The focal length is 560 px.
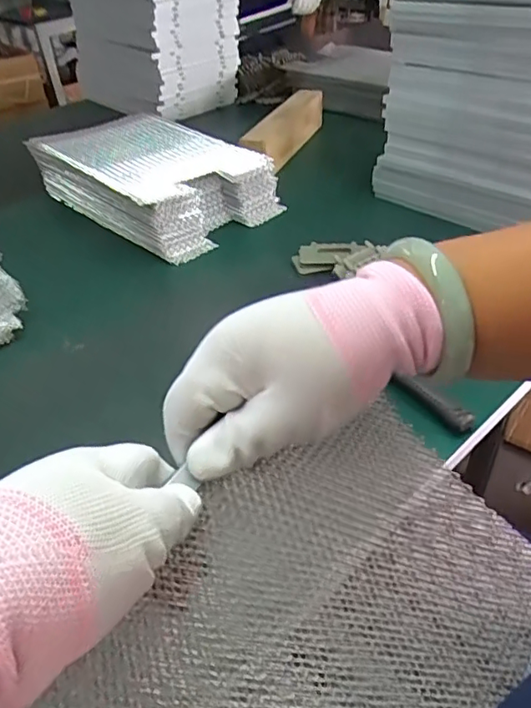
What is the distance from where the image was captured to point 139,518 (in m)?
0.19

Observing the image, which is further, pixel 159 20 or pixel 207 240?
pixel 159 20

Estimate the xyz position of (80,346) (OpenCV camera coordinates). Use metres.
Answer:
(-0.202, -0.009, 0.607)

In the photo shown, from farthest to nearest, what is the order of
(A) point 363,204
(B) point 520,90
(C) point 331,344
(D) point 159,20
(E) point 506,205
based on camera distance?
(D) point 159,20
(A) point 363,204
(E) point 506,205
(B) point 520,90
(C) point 331,344

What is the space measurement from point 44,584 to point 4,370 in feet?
1.62

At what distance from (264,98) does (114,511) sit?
1.20m

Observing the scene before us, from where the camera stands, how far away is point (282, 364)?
23.5 cm

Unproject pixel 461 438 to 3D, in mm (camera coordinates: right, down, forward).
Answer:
(167, 72, 474)

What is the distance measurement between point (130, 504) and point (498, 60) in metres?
0.67

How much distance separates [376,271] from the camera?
255mm

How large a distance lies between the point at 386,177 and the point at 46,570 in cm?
75.4

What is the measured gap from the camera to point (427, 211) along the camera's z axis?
2.611 feet

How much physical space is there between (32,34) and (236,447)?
7.845 ft

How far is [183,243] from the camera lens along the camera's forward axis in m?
0.72

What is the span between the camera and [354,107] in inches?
44.31

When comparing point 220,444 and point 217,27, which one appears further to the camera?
point 217,27

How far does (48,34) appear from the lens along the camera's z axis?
2.26 metres

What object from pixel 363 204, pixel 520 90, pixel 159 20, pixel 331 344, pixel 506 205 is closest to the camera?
pixel 331 344

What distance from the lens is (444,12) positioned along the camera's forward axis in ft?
2.15

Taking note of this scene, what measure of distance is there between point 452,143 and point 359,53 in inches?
24.31

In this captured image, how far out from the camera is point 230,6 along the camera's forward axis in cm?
106.2

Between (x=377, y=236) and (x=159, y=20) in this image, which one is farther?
(x=159, y=20)

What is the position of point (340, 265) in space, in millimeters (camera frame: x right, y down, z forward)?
(87, -103, 646)
